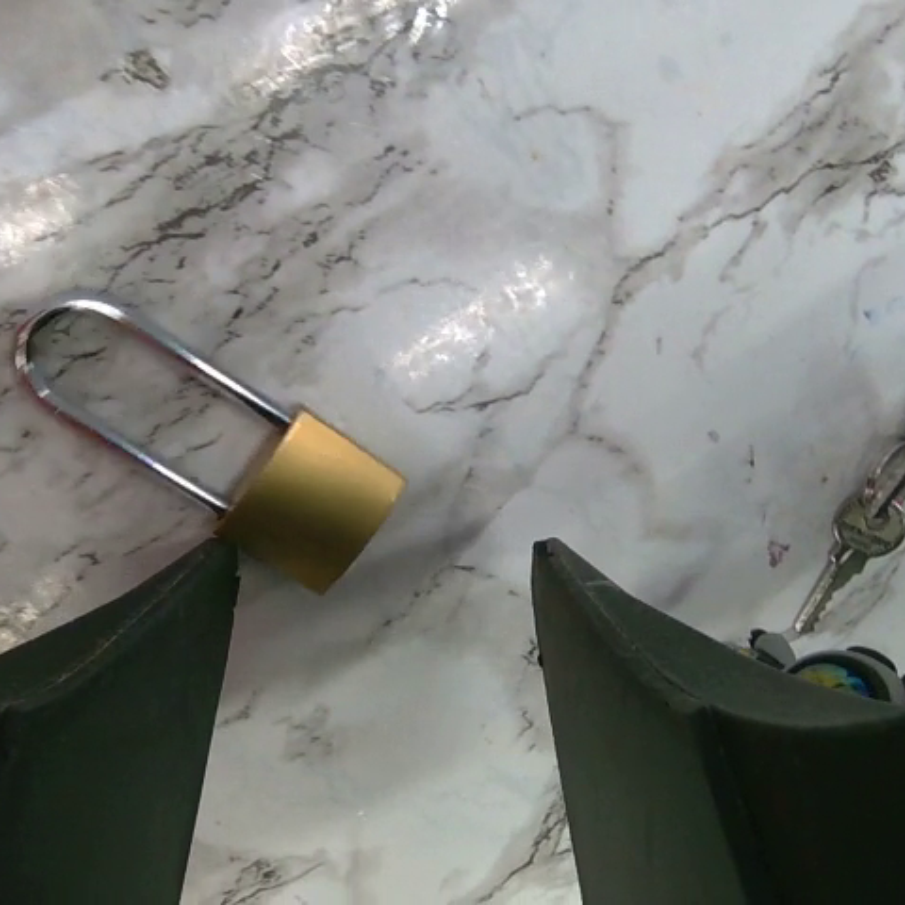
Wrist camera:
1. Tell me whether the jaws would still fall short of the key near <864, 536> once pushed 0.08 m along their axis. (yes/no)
No.
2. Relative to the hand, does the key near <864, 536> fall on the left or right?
Right.
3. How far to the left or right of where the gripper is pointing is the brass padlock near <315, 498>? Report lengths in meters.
Left by 0.012 m.
